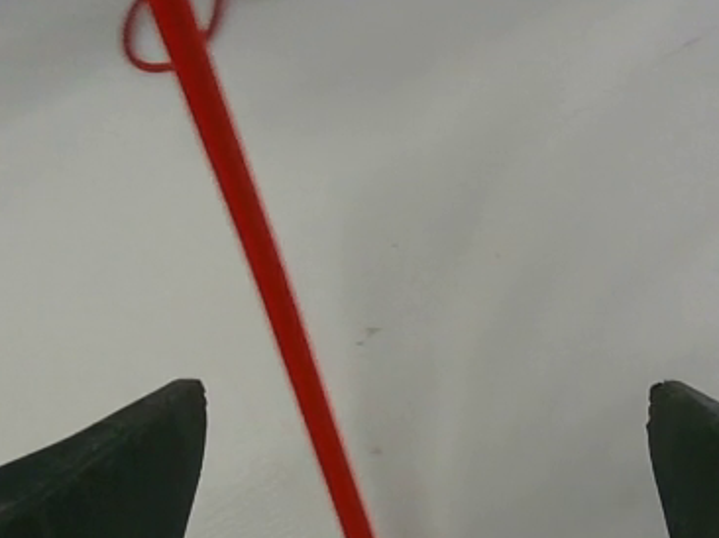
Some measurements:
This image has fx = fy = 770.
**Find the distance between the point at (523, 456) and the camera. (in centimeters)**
34.6cm

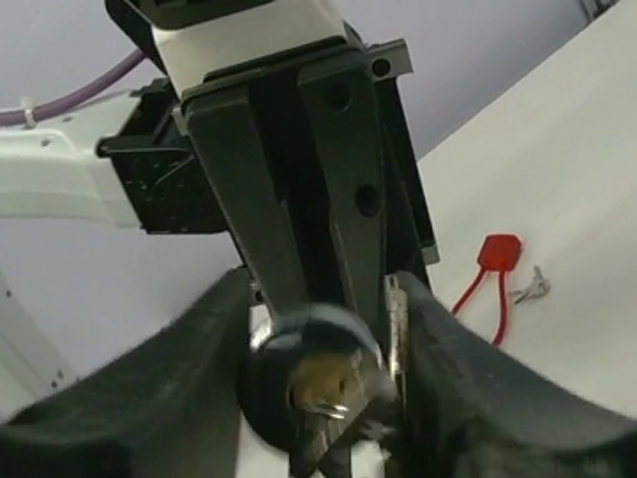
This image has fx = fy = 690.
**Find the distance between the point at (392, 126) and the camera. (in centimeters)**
21.9cm

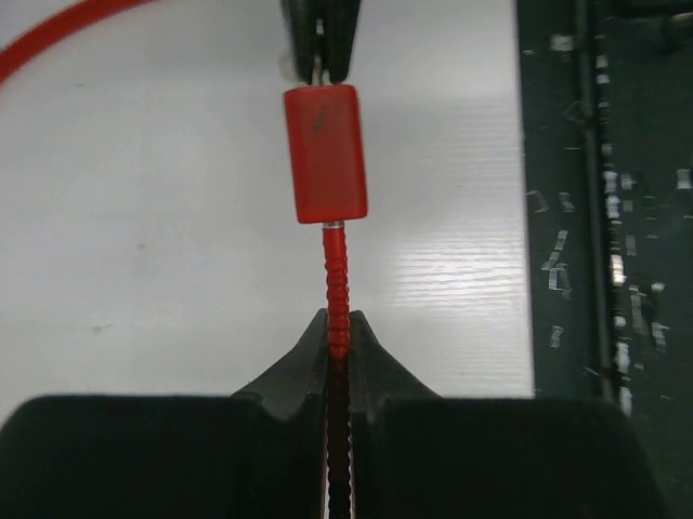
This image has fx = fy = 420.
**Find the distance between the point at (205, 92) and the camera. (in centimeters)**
27.8cm

